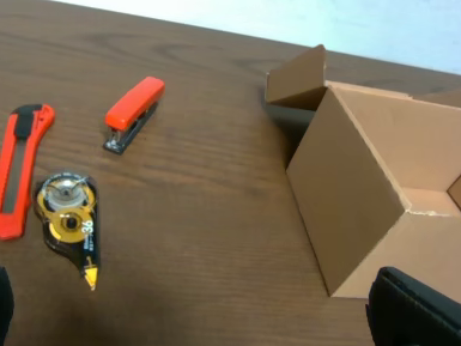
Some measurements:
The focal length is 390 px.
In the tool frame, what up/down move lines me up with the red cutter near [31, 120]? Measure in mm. It's 53 millimetres down.
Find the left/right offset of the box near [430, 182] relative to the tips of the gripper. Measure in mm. I'd say 248 millimetres right.
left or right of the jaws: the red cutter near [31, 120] Left, that's it.
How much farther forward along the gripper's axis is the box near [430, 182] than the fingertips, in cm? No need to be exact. Still 27 centimetres.
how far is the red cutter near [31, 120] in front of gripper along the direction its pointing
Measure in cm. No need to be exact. Approx. 25 centimetres.
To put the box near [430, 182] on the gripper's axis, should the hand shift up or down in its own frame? Move down.
